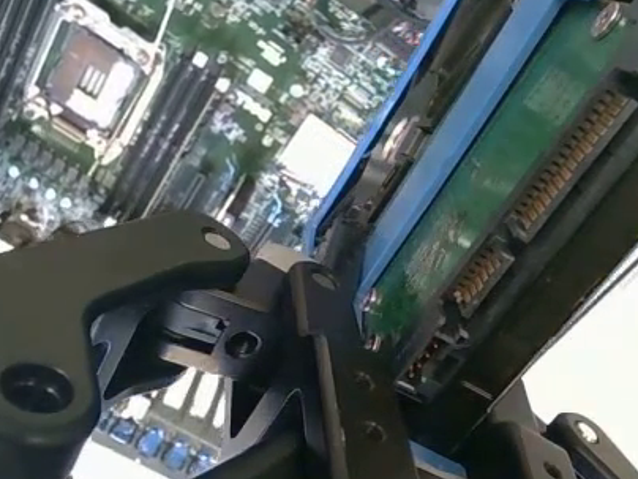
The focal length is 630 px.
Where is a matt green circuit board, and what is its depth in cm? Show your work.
Pixel: (544, 105)
Edges: (398, 347), (615, 29)
Size in the image = sqrt((615 - 398)**2 + (347 - 29)**2) = 385 px
Physical size ~ 6.1 cm
Distance = focal length * physical size / size in the image = 630 * 6.1 / 385 = 10.0 cm
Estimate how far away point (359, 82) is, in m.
0.439
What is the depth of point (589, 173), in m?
0.093
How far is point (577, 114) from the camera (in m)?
0.092
